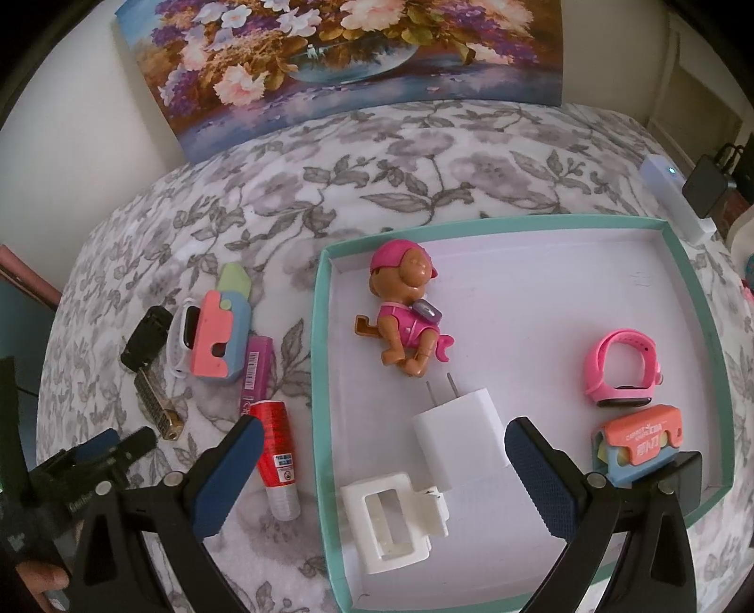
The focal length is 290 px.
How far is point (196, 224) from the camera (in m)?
0.278
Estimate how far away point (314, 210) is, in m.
0.236
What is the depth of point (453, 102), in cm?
27.8
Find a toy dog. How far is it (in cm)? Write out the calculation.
Position in the image: (401, 269)
Endpoints: (381, 246), (414, 376)
Apparent size = √((414 − 381)² + (376 − 246)²) = 134 px
Physical size ≈ 7.5 cm
Depth = focal length × physical size / apparent size = 290 × 7.5 / 134 = 16.2 cm
